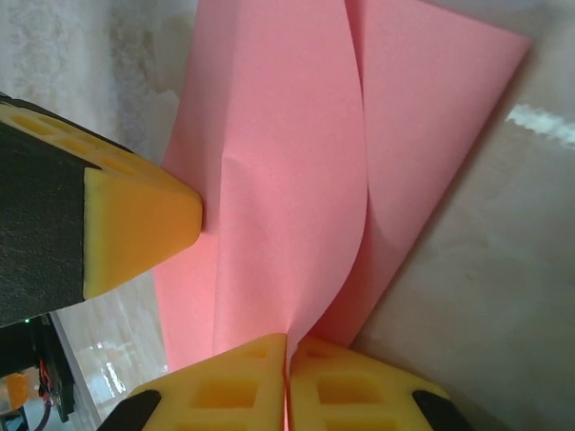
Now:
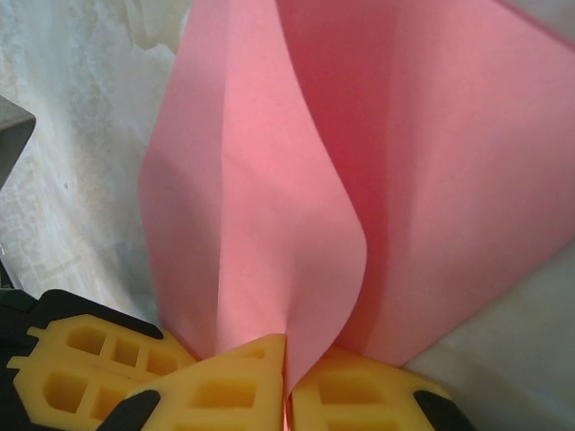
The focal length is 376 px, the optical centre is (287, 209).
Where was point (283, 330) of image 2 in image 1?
moved
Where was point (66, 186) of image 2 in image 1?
hidden
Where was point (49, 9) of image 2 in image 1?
[86, 60]
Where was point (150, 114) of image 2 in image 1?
[161, 147]
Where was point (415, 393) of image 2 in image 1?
on the gripper
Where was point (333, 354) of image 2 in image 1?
on the gripper
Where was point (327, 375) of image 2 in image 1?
on the gripper
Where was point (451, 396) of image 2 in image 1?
on the gripper
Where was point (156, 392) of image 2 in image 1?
on the gripper
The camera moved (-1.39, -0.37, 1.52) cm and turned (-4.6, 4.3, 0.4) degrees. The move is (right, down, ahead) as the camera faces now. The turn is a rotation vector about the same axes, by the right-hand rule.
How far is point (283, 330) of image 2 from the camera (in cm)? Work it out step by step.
In image 1: it moved, so can't triangulate
Estimated depth: about 9.0 cm
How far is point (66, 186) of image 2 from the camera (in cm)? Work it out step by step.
In image 1: hidden, so can't triangulate
Estimated depth: about 19.1 cm
